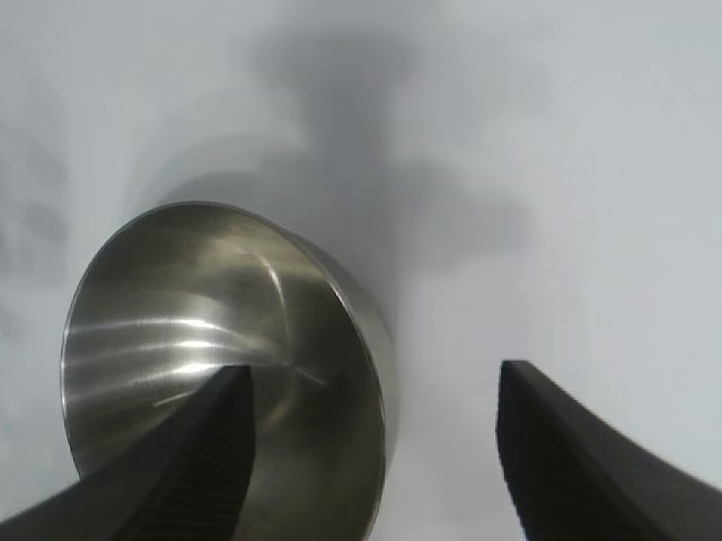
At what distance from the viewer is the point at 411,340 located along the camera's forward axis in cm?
31.5

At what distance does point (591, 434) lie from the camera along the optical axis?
0.290ft

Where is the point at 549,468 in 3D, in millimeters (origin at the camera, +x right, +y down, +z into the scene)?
(30, 34, 94)

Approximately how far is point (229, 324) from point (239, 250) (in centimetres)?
4.5

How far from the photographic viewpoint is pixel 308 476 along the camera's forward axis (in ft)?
1.035

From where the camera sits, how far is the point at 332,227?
13.08 inches

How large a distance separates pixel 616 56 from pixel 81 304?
286mm

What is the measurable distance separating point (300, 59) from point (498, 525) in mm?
279

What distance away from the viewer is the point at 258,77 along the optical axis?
35.3 cm

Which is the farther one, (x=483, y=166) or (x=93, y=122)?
(x=93, y=122)

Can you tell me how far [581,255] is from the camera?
286mm

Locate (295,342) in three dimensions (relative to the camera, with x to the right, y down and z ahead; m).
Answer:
(-0.040, 0.048, 0.330)

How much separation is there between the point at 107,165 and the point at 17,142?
0.089 meters

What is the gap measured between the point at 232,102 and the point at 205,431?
0.983ft

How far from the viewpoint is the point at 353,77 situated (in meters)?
0.331

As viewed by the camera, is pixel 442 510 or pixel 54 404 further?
pixel 54 404

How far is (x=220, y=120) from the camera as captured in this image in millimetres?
361

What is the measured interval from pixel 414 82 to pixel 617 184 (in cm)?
11.8

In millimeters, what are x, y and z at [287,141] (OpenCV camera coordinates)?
(-46, -69, 344)

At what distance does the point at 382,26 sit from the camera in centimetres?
32.6
